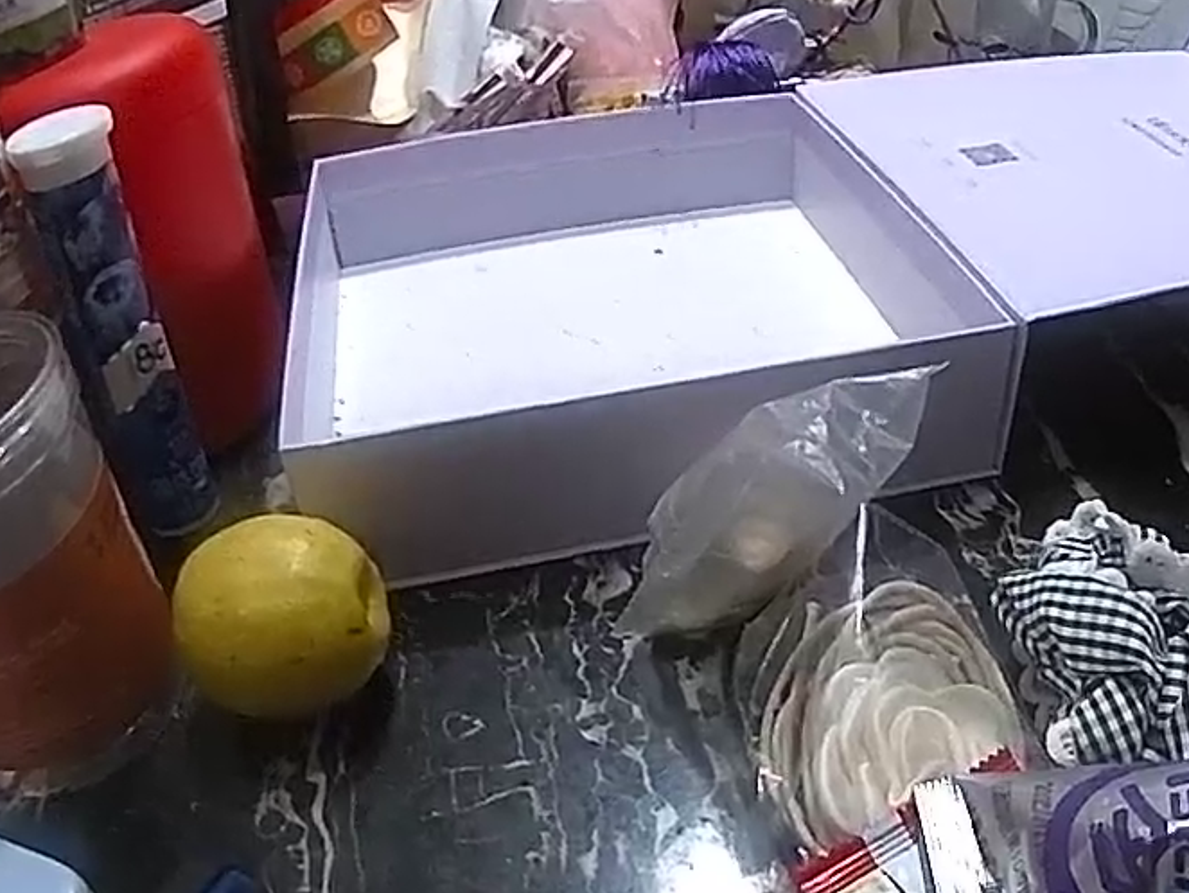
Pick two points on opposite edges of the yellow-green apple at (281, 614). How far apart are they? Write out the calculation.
True size ~ 5.4 cm
Endpoints: (281, 512), (281, 723)
Size in the image = 723 - 512 = 211 px
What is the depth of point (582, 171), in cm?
47.5
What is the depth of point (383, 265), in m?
0.47
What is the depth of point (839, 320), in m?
0.42
